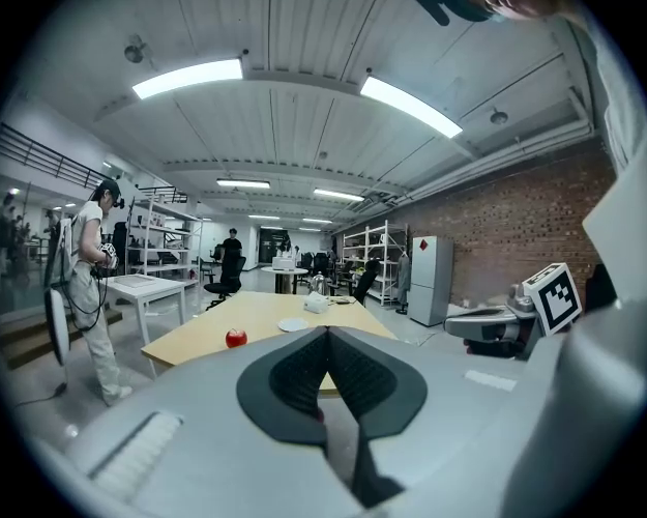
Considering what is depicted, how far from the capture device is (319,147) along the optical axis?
7.406ft

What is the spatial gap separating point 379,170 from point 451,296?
9.228ft

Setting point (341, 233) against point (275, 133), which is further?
point (341, 233)

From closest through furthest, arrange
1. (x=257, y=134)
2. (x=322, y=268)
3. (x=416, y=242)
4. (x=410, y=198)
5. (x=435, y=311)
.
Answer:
1. (x=257, y=134)
2. (x=435, y=311)
3. (x=416, y=242)
4. (x=410, y=198)
5. (x=322, y=268)

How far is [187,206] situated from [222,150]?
8.381 ft

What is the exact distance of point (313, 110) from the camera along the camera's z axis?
4.865 ft

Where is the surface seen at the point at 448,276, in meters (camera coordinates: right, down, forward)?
(2.184, 0.318, 2.292)

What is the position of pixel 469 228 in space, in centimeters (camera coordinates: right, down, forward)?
(244.9, -49.0, 201.5)

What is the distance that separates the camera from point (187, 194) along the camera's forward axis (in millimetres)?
3392

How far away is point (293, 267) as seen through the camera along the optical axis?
127.34 inches

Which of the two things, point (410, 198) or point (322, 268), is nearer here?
point (410, 198)

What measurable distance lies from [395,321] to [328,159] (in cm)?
322.4

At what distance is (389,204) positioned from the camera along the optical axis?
12.290 ft

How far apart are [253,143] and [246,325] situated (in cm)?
275.9

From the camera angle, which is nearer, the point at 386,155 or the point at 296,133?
the point at 296,133

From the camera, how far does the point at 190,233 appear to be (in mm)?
3203

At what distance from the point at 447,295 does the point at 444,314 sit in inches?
13.76

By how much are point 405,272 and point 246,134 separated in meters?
3.730

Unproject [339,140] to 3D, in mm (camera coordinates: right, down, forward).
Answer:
(240, -1841, 2051)

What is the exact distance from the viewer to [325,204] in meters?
4.847

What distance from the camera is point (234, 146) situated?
211.5 centimetres

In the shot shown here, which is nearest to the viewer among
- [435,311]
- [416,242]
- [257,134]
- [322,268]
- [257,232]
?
[257,134]

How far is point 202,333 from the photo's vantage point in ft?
1.787
